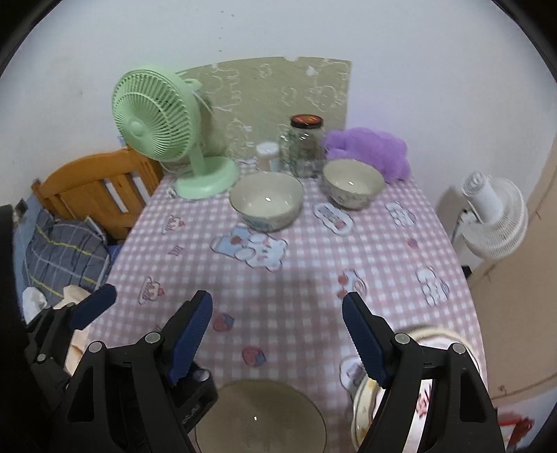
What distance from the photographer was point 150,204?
0.466 metres

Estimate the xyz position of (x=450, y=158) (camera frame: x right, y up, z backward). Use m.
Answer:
(0.563, 0.260, -0.489)

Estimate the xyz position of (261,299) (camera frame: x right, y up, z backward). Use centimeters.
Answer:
(-2.2, -8.9, -30.6)

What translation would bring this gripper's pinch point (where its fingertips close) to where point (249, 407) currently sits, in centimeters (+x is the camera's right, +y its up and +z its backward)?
(-2.7, -12.4, -2.8)

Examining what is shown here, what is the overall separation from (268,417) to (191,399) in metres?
0.137

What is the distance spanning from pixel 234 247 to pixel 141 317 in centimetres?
20.6

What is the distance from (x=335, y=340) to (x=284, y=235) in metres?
0.198

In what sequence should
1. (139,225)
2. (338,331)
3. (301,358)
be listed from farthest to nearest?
(139,225)
(338,331)
(301,358)

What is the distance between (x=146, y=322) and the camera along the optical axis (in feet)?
0.920

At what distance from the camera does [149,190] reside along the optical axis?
24.19 inches

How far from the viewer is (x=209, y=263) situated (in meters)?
0.351

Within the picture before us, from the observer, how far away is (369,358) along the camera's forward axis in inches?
2.93

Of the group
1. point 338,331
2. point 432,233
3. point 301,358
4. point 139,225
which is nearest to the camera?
point 301,358

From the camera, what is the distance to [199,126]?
0.325 meters

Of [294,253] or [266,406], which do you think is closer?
[266,406]

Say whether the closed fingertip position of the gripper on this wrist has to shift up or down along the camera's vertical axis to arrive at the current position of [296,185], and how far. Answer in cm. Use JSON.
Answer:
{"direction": "up", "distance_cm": 13.0}

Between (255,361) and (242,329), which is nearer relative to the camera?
(255,361)

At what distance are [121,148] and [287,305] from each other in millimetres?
676

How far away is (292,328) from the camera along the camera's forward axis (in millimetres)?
275

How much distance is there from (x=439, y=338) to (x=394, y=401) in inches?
9.47

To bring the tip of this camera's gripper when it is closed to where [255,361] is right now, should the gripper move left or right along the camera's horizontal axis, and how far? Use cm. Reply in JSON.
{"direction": "left", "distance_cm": 2.9}

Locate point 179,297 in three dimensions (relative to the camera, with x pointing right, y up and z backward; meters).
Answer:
(-0.155, -0.094, -0.311)

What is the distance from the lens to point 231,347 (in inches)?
10.25

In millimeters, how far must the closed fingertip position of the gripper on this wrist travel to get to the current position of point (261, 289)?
193

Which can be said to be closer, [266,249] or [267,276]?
[267,276]

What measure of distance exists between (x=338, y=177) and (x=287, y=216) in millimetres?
168

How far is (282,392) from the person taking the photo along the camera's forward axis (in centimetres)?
16.5
